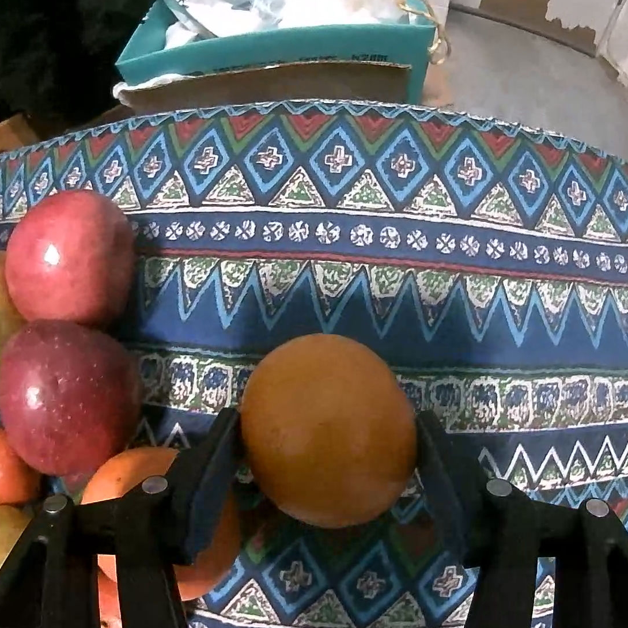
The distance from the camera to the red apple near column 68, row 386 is 9.8 cm.
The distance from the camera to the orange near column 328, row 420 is 9.1 cm.
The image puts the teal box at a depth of 26.1 cm.
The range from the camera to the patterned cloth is 16.4 cm.
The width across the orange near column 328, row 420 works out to 5.1 cm.
